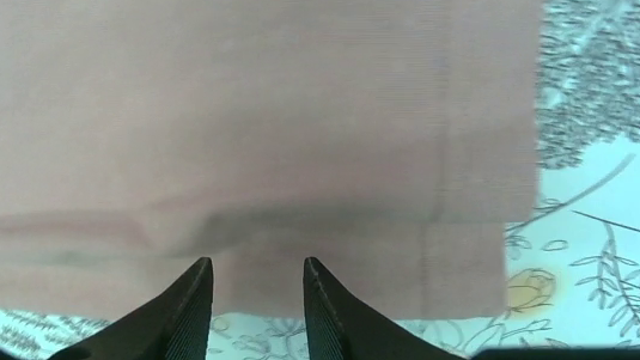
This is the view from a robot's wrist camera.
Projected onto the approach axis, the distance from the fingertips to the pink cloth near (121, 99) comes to 0.05 m.
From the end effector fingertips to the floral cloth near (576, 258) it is 0.11 m.
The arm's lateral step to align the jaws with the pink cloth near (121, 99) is 0.05 m to the left.
